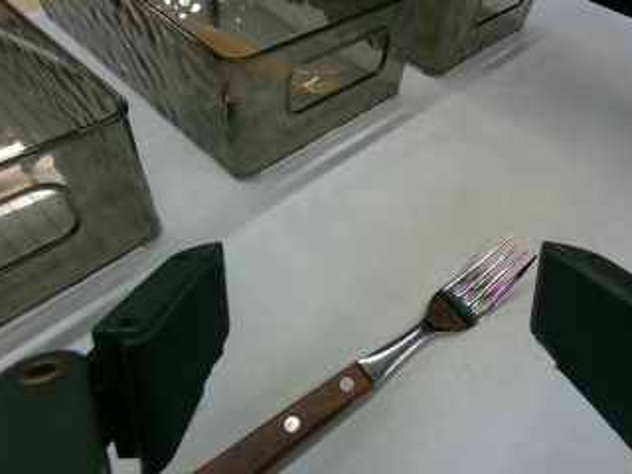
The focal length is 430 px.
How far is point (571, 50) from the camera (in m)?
0.400
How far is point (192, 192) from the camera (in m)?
0.242
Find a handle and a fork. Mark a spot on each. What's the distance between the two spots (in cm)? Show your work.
Handle: pixel (279, 437), depth ~ 16.2 cm
Fork: pixel (463, 303), depth ~ 21.5 cm
Gap across the image ~ 9.4 cm
Depth gap = 21.5 - 16.2 = 5.3 cm
Total distance = sqrt(gap across the image**2 + depth gap**2) = sqrt(9.4**2 + 5.3**2) = 10.8 cm
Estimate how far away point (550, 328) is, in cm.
9.2
